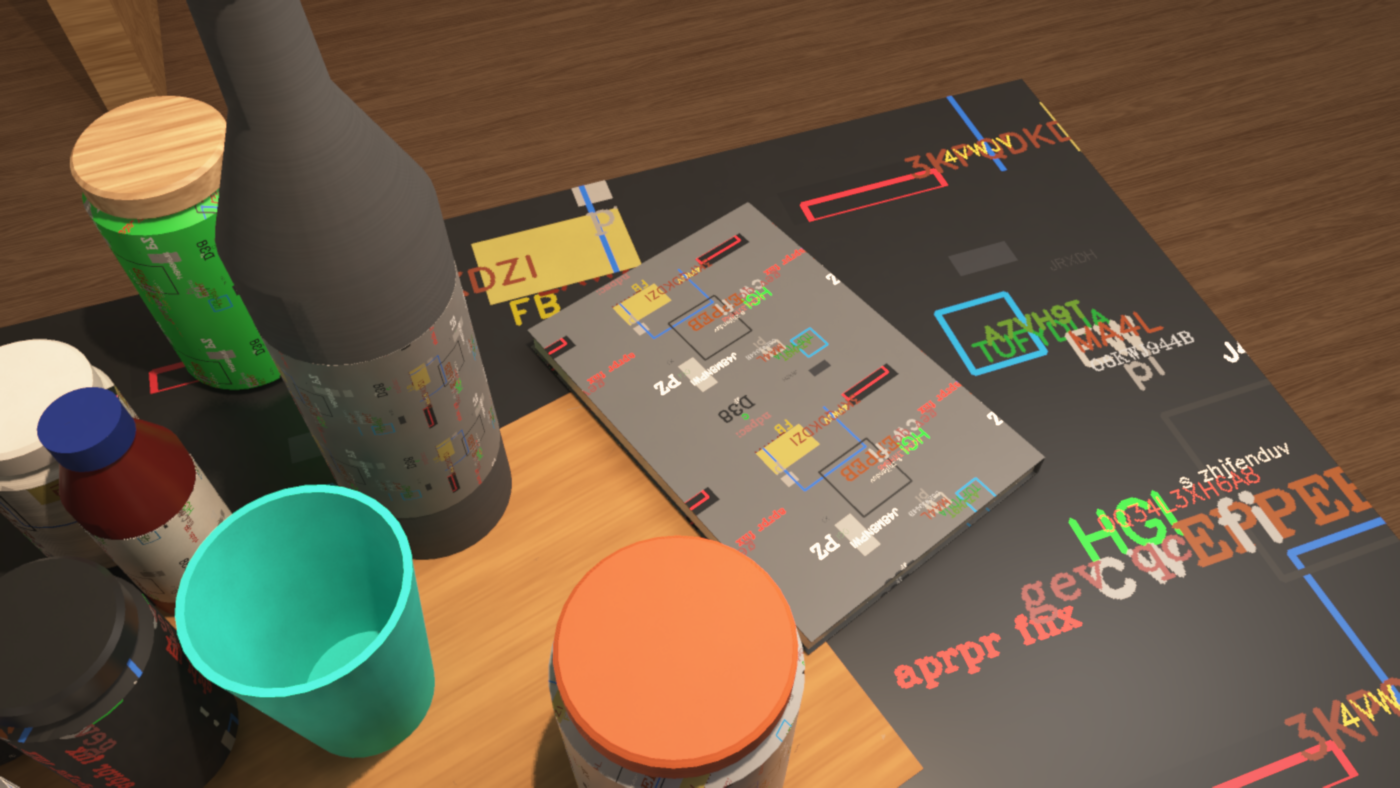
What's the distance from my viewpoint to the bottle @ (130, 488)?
420 millimeters
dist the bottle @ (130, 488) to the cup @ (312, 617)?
90 millimeters
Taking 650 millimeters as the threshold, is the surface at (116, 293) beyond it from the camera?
yes
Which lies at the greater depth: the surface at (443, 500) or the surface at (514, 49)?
the surface at (514, 49)
